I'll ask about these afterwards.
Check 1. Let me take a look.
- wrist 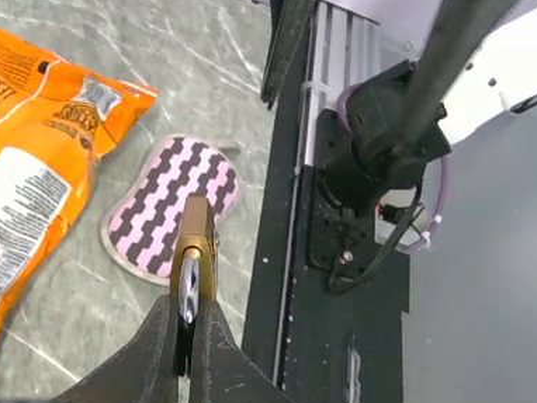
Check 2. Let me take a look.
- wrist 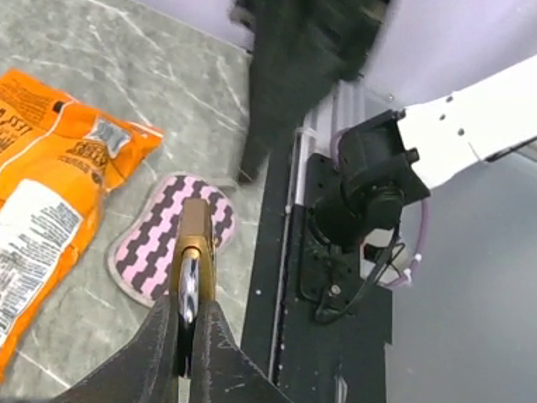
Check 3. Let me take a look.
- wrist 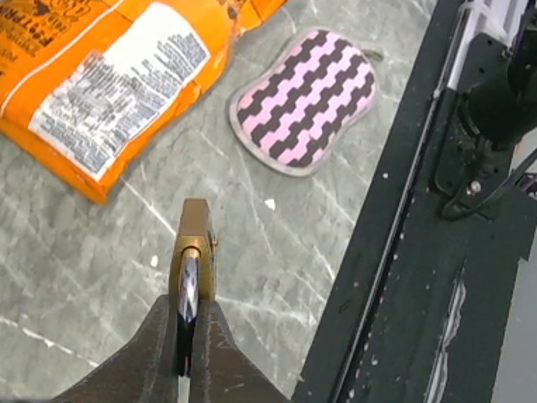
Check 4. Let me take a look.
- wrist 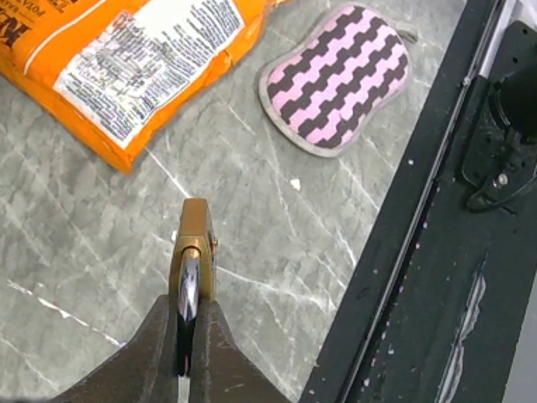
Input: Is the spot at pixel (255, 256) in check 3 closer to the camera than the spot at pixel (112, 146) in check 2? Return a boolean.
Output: true
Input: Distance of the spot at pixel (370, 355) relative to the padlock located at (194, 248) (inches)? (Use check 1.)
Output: 15.2 in
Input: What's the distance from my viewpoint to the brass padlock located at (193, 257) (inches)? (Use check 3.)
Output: 5.6 in
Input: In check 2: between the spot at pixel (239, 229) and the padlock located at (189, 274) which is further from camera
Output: the spot at pixel (239, 229)
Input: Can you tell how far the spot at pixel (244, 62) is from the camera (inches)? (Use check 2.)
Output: 28.6 in
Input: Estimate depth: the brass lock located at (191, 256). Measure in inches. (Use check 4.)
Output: 5.6 in
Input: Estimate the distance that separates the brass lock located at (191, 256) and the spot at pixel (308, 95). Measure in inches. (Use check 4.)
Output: 12.6 in
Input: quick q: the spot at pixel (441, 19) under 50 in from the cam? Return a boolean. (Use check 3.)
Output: true
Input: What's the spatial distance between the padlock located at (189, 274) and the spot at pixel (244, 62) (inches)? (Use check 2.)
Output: 24.4 in
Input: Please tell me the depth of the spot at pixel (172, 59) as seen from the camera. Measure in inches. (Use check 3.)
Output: 16.5 in
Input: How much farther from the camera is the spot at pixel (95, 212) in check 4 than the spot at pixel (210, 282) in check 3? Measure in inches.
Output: 8.6 in
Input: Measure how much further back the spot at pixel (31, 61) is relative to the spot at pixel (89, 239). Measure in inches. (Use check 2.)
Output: 4.1 in
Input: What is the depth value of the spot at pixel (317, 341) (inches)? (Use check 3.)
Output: 16.5 in
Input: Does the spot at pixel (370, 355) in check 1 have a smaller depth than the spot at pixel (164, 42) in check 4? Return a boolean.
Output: false
